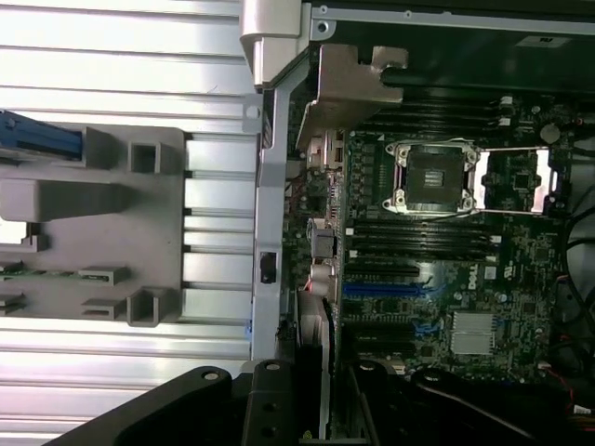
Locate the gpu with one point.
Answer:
(313, 322)

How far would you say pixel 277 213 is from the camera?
221 millimetres

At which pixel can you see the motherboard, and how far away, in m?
(447, 270), 0.377 m

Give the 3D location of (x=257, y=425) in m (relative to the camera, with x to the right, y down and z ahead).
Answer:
(-0.008, 0.041, 0.075)

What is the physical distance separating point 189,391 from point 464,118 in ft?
1.20

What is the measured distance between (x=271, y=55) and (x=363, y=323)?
0.28 metres

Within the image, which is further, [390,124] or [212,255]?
[212,255]

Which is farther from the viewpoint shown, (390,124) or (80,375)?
(80,375)

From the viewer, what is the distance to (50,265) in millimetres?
382

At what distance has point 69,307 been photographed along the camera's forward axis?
1.271 feet

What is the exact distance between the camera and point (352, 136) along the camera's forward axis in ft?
1.19

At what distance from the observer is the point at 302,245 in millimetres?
373

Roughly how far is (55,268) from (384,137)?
367 mm

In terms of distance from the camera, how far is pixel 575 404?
1.216 ft

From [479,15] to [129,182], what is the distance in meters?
0.34

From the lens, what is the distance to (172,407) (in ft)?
0.28

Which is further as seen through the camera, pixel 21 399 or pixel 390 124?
pixel 21 399

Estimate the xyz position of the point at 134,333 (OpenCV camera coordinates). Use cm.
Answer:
(-17.8, 11.6, 39.9)

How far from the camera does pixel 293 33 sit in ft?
0.69
